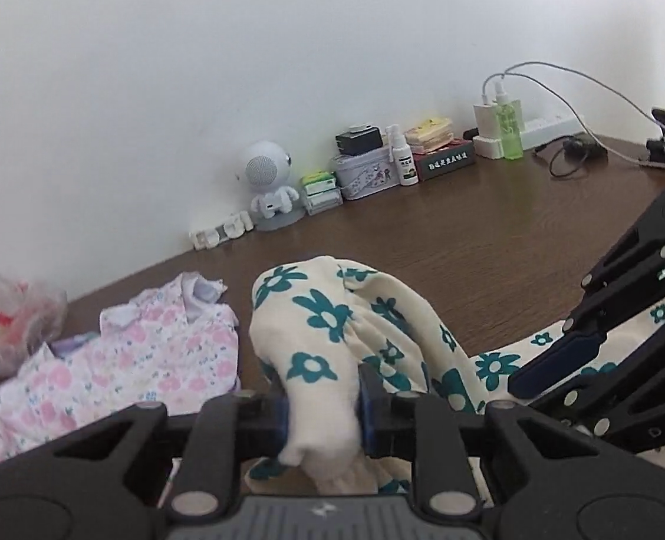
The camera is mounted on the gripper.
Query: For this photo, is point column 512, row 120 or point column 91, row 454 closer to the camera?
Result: point column 91, row 454
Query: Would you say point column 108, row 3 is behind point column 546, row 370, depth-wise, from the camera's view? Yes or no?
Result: yes
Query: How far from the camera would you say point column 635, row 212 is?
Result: 384 mm
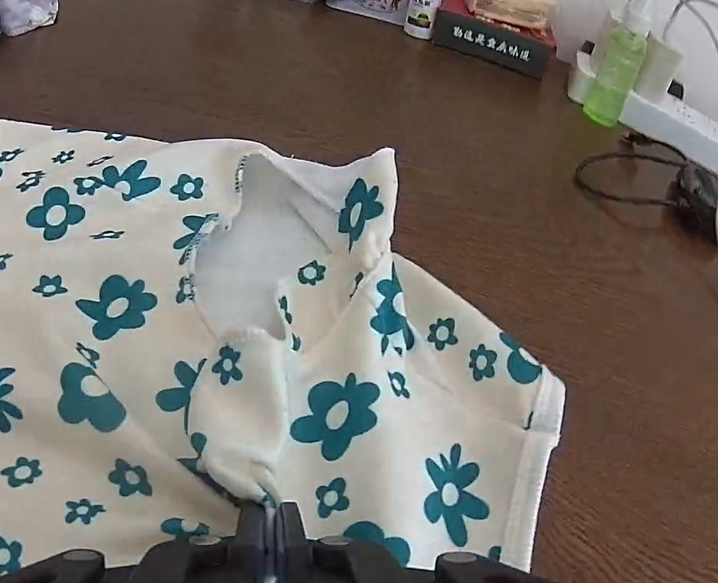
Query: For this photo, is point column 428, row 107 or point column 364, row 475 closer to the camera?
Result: point column 364, row 475
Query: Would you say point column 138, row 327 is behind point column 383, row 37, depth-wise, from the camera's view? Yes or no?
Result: no
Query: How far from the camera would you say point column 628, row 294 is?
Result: 283 mm
